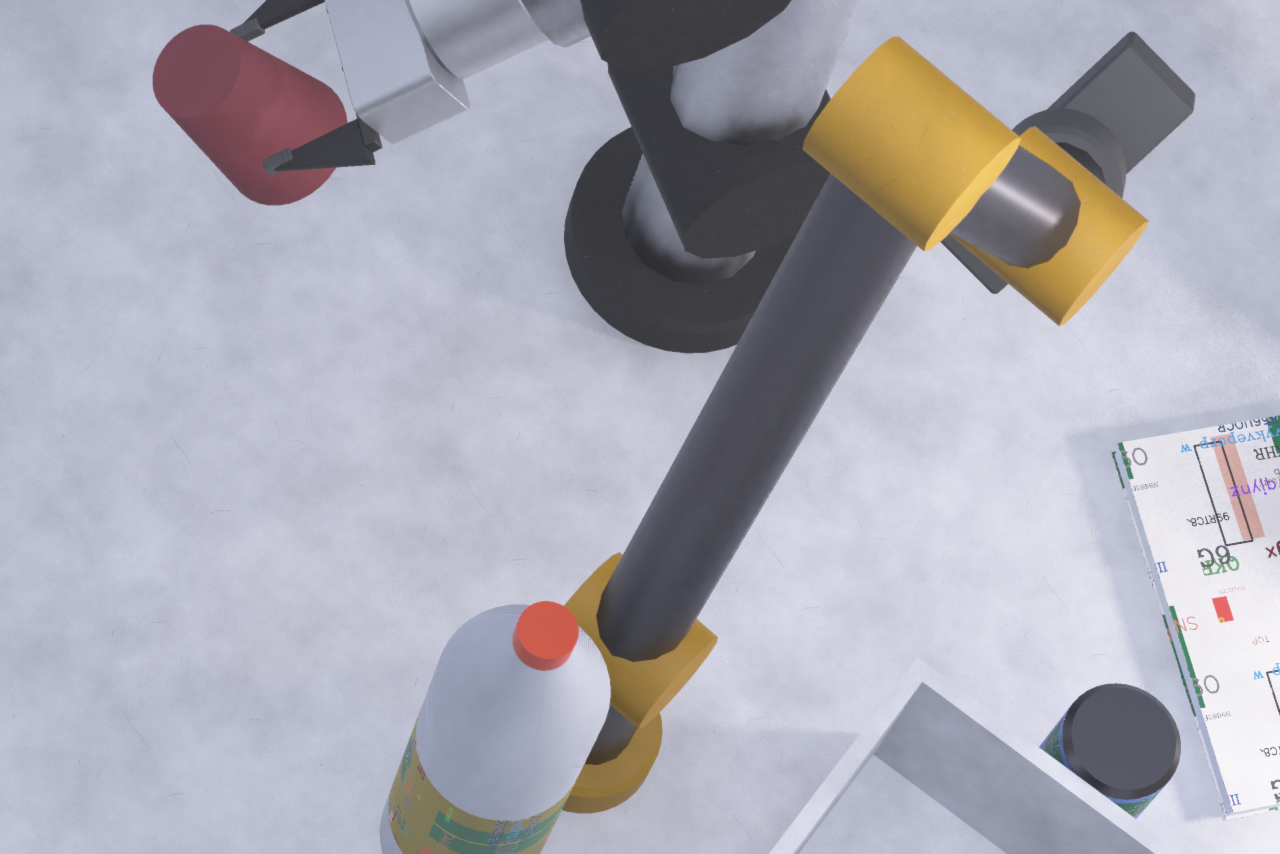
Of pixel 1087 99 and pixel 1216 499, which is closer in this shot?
pixel 1087 99

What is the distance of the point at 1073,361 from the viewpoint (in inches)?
99.69

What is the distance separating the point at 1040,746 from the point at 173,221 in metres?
0.58

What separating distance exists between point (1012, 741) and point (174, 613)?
466mm

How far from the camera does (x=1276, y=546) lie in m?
2.49

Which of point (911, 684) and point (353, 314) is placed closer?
point (911, 684)

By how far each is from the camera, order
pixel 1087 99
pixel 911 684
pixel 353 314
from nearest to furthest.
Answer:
1. pixel 1087 99
2. pixel 911 684
3. pixel 353 314

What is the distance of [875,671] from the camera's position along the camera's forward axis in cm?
242.9

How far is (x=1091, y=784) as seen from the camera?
7.528 ft

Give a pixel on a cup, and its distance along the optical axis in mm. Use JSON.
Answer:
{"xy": [245, 109], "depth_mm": 2079}

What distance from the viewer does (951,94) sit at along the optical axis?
1.81 metres

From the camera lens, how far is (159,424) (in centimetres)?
241.4

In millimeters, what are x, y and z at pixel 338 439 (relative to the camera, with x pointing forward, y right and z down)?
(2429, -170, 7)

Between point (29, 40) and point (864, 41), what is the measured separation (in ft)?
1.64

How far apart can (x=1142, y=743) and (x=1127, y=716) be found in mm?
17

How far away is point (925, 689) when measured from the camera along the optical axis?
230.5cm

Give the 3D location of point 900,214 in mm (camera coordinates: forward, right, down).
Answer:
(1809, 110, -89)

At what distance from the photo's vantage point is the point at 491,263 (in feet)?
8.17
